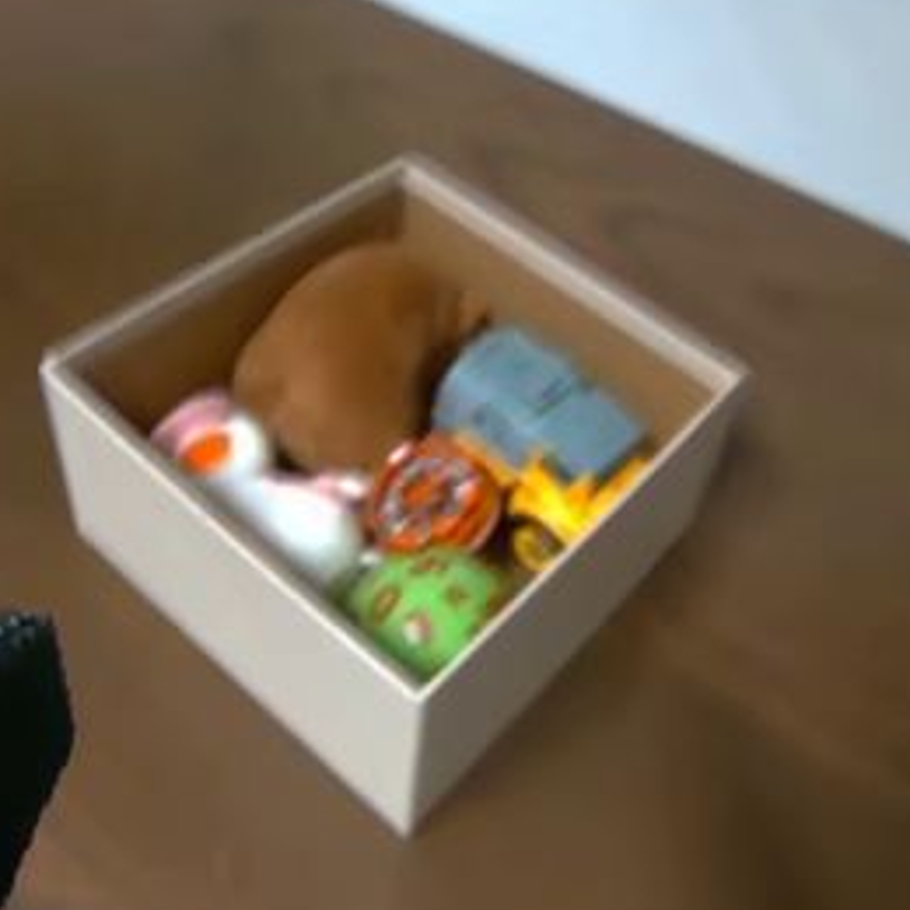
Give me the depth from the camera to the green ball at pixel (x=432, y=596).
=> From the viewpoint of this photo, the green ball at pixel (x=432, y=596) is 0.395 metres away.
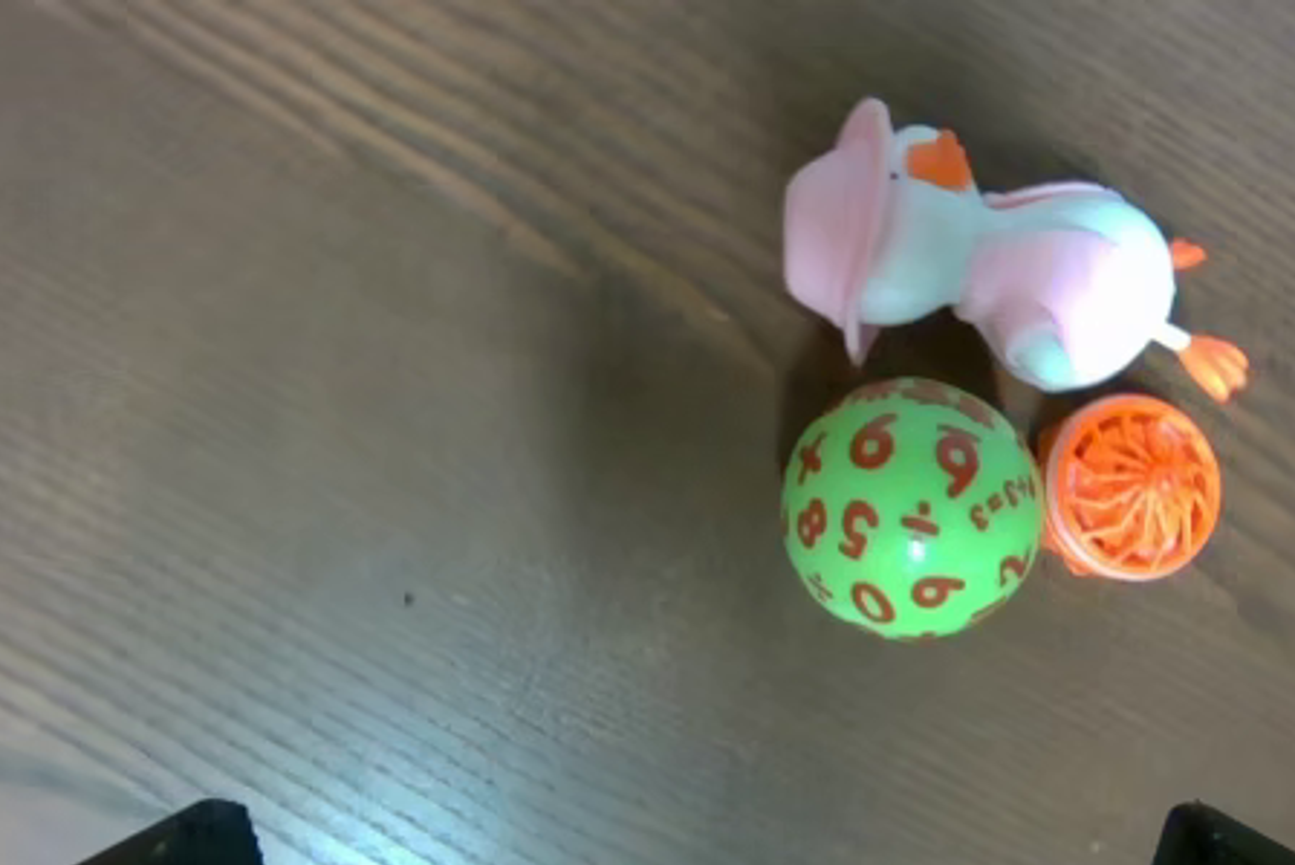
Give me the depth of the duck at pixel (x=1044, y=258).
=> From the viewpoint of this photo, the duck at pixel (x=1044, y=258) is 0.238 metres away.
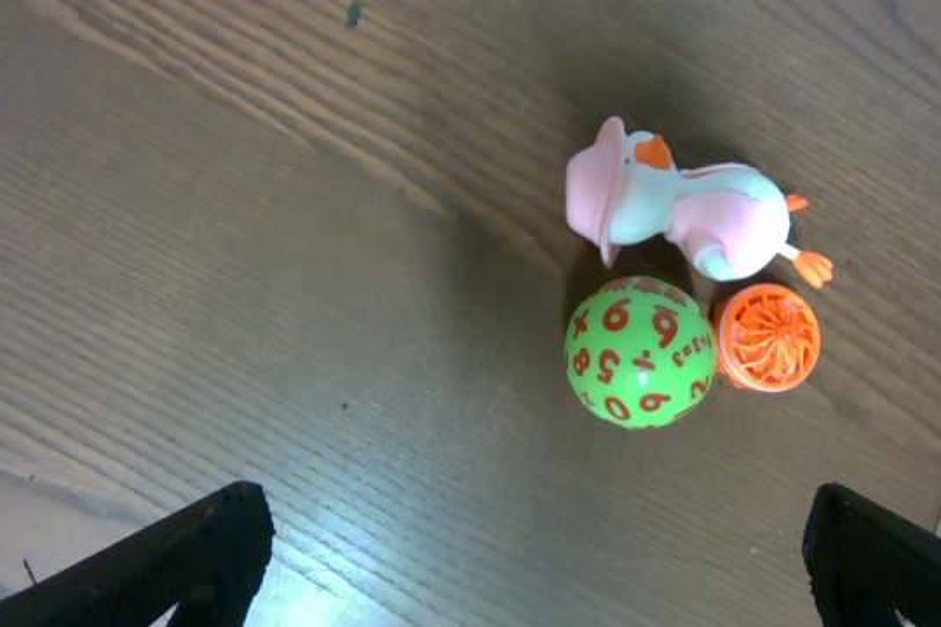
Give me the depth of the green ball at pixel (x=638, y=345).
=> From the viewpoint of this photo, the green ball at pixel (x=638, y=345) is 0.220 metres away.
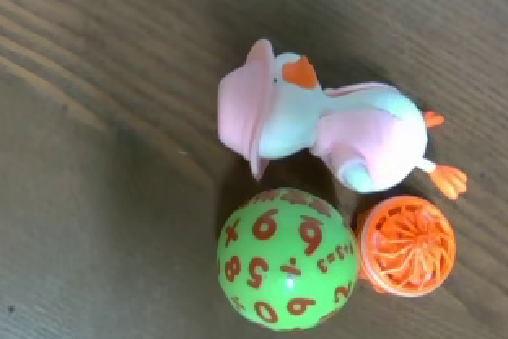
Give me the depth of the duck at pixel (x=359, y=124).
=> From the viewpoint of this photo, the duck at pixel (x=359, y=124) is 0.250 metres away.
